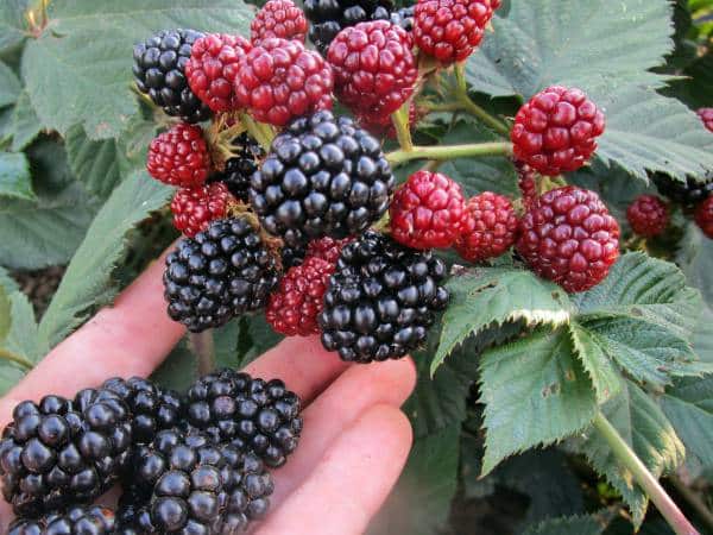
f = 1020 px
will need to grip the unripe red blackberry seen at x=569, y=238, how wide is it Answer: 23 millimetres
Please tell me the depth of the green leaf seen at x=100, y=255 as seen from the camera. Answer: 279 millimetres
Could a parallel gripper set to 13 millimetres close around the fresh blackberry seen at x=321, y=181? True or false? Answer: false
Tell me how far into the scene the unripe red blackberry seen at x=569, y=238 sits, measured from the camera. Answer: 221 millimetres
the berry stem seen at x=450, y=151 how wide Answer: 3 millimetres
